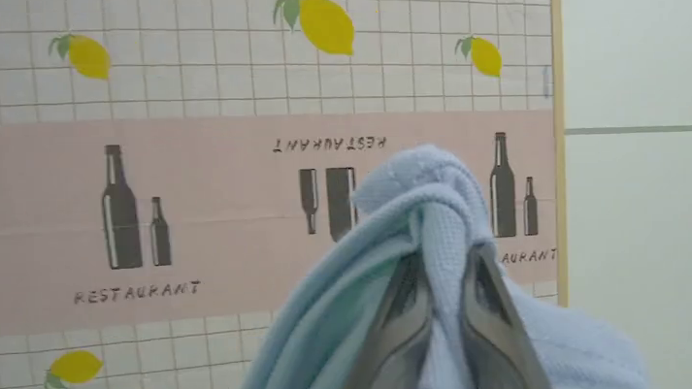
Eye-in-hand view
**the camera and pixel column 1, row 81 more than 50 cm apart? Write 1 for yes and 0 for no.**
1

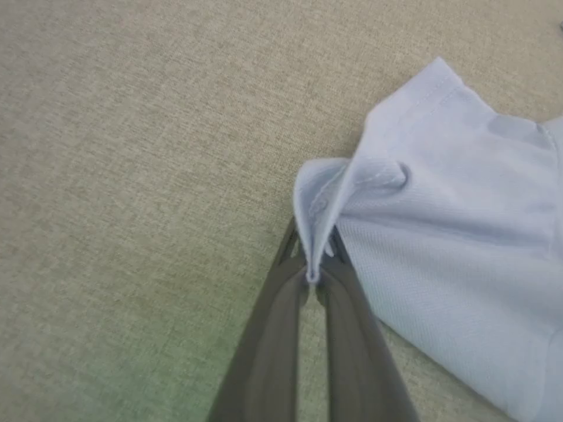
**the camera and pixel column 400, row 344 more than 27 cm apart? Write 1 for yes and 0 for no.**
0

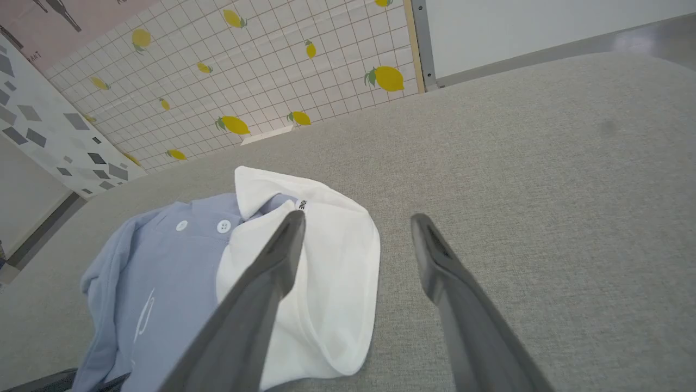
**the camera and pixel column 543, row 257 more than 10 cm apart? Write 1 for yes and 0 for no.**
1

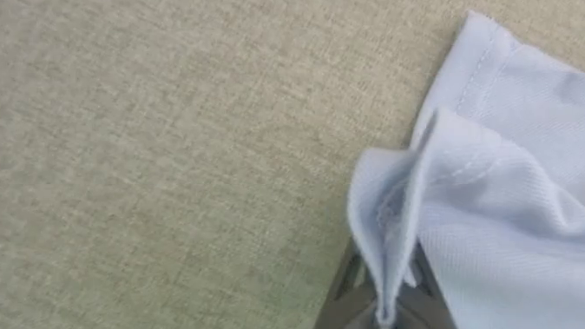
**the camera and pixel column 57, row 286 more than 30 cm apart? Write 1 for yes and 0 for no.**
0

